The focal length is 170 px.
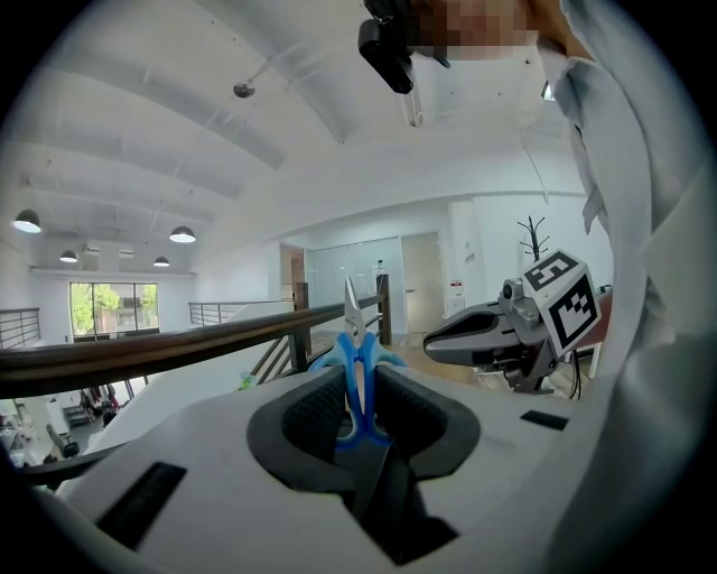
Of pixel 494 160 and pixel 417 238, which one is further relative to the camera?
pixel 417 238

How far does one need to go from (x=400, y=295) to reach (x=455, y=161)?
3180mm

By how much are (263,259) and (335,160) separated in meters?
2.538

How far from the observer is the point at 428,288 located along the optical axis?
13.762 feet

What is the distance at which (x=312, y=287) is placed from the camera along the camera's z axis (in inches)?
197.43

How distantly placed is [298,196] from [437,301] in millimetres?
4027

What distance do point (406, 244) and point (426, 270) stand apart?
0.865 metres

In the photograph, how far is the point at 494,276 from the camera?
201.7 cm

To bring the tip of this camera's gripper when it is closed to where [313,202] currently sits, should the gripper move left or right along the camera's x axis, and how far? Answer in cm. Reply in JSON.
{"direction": "left", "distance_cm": 90.1}

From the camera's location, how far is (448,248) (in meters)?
3.822

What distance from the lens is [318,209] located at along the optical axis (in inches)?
114.32

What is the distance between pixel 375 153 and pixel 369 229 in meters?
1.946

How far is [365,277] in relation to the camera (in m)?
4.567

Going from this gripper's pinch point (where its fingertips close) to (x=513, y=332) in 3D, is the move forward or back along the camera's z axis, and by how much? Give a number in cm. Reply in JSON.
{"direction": "forward", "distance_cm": 2.8}

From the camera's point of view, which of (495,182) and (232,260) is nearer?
(495,182)

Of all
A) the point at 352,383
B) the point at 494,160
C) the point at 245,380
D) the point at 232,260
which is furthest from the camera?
the point at 232,260

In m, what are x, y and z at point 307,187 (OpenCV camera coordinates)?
(-1.040, -1.911, 2.974)

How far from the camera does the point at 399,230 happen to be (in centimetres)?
421.3

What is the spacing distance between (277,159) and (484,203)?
394.4 centimetres

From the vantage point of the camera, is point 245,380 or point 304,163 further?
point 304,163

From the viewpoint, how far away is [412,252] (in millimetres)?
4303

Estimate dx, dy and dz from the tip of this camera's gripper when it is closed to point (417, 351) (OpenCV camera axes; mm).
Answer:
(353, 370, 892)

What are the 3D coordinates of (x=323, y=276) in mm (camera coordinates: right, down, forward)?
(-1116, -256, 4974)

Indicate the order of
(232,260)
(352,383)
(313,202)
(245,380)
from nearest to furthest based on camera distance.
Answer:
(352,383) < (245,380) < (313,202) < (232,260)

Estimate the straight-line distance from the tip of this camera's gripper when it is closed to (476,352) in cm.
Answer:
11.6

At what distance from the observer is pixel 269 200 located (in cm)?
327.0

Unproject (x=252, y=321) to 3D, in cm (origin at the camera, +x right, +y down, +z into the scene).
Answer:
(-35.9, 12.1, 50.1)
